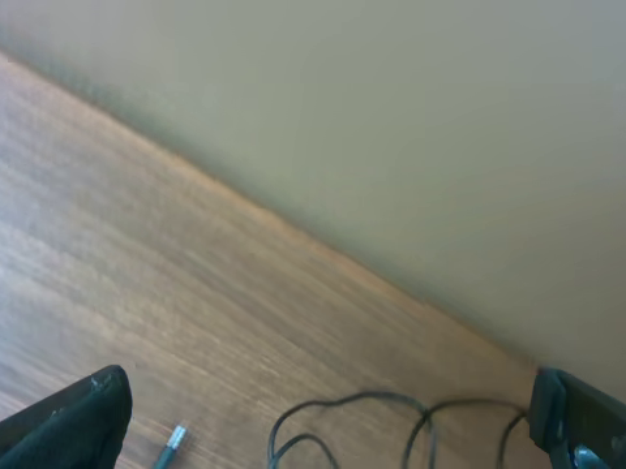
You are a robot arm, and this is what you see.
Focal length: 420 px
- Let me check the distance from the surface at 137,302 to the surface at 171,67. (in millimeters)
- 196 mm
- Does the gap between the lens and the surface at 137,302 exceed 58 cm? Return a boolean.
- False
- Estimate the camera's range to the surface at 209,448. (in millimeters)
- 285 mm
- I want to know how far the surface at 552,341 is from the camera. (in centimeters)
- 43.7 cm
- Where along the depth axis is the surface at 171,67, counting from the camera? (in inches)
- 14.2 in
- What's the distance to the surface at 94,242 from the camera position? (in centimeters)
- 33.0 cm
